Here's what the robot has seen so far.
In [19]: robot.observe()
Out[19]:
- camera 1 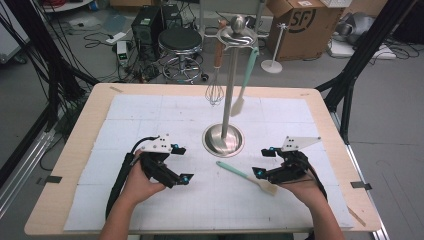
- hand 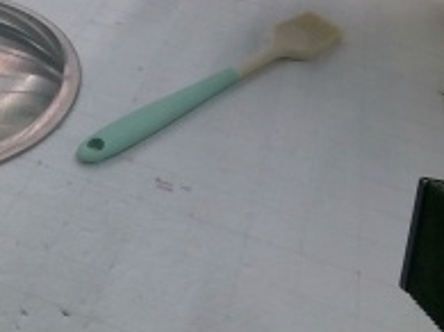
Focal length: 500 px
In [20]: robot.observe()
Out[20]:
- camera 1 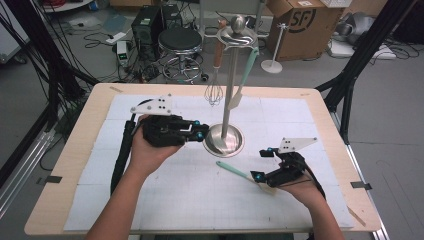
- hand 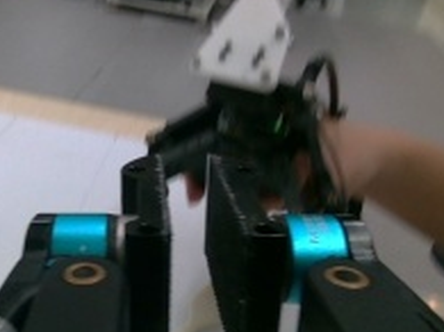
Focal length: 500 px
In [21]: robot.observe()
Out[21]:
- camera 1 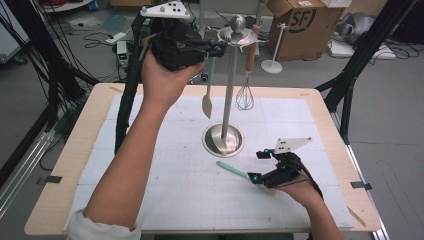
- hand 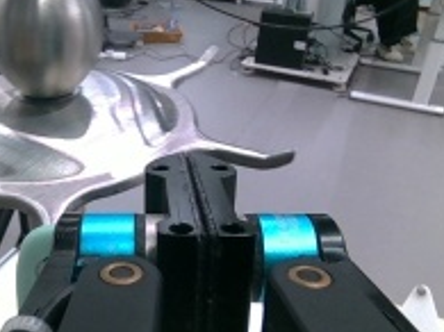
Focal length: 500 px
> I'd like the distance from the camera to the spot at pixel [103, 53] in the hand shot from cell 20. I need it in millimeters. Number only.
2472
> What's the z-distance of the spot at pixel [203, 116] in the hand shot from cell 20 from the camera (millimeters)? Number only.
338
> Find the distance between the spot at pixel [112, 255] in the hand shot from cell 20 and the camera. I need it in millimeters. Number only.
78
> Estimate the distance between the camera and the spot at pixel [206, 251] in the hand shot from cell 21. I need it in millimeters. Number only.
90
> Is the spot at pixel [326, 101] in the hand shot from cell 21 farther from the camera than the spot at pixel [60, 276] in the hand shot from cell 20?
yep
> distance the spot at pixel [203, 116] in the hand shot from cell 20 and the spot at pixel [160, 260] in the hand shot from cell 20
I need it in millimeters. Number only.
263
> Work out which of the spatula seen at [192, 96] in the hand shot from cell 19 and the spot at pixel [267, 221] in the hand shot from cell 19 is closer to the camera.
spot at pixel [267, 221] in the hand shot from cell 19
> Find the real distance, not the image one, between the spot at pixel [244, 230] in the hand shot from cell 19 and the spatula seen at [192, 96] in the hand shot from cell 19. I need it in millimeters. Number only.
82
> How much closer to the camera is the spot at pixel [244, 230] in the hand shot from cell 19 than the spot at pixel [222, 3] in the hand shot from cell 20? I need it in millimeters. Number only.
3469
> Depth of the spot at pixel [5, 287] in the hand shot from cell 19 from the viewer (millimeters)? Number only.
167
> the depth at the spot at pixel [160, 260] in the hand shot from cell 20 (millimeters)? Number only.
80
